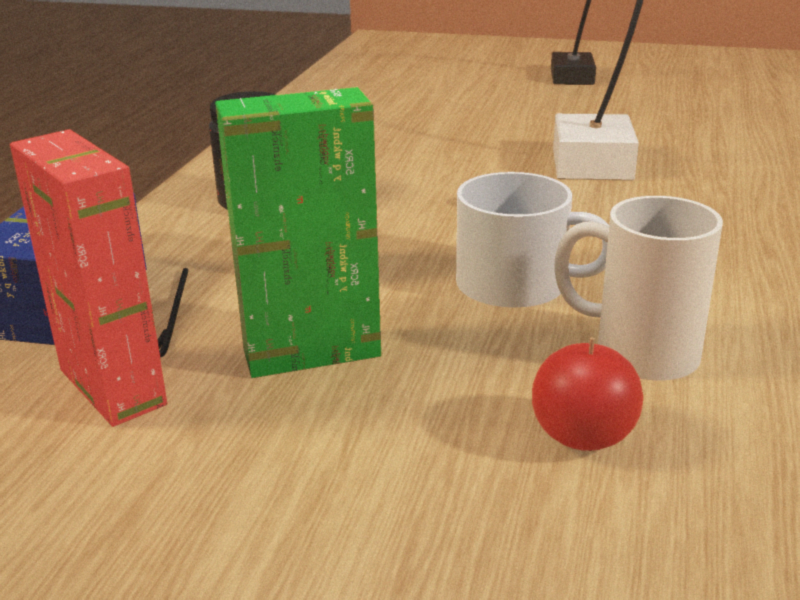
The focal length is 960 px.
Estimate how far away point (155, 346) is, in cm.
59.9
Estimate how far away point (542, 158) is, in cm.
100.2
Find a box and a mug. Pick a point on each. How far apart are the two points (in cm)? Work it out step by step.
Box: pixel (92, 272), depth ≈ 55.3 cm
Mug: pixel (651, 281), depth ≈ 60.5 cm
Offset across the image ≈ 33.5 cm
Depth offset = 60.5 - 55.3 = 5.2 cm
Straight-line distance = √(offset across the image² + depth offset²) = √(33.5² + 5.2²) = 33.9 cm
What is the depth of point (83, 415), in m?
0.614
